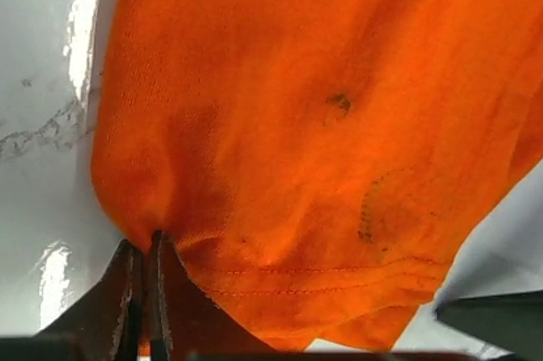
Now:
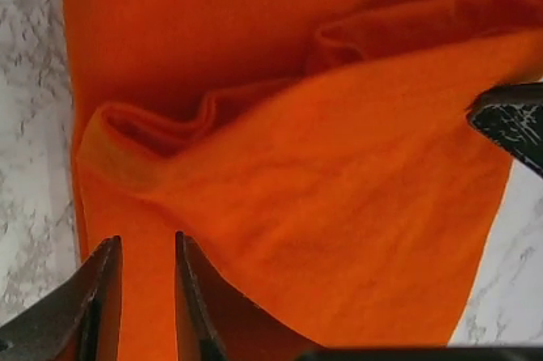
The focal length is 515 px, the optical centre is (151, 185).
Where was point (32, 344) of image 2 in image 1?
on the gripper
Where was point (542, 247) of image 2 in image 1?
out of view
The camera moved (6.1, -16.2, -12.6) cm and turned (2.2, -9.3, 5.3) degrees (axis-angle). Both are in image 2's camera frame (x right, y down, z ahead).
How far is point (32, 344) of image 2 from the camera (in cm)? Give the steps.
Same point in image 1: it moves with the camera, so can't triangulate
Depth by eye ≈ 7.5 cm
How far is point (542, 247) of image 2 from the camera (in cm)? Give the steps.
Same point in image 1: out of view, so can't triangulate
Depth by eye ≈ 27.9 cm
